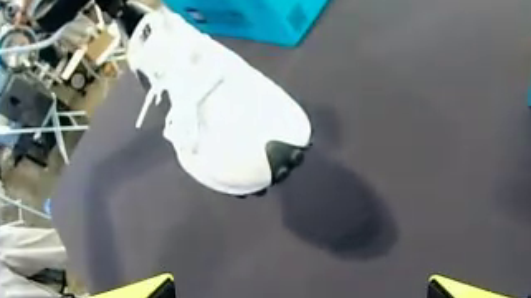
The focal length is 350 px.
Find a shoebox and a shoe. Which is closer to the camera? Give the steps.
Shoebox: at (273, 9), depth ≈ 54.3 cm
Shoe: at (237, 133), depth ≈ 24.4 cm
Compare the depths: 24.4 < 54.3
Closer to the camera: shoe
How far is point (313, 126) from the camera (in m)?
0.524
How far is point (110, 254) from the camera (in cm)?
62.0
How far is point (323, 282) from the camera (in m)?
0.415
